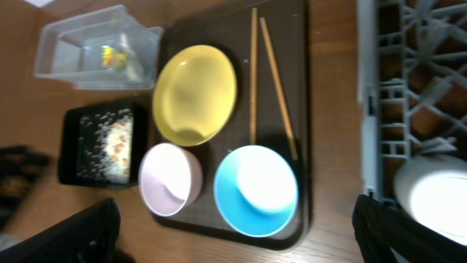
Sideways adjustment for the white cup at (x=434, y=191)? Roughly is fine.

170 mm to the right.

how far forward must the claw go to be level with the white cup at (x=434, y=191)
Roughly is fine.

About 87 mm.

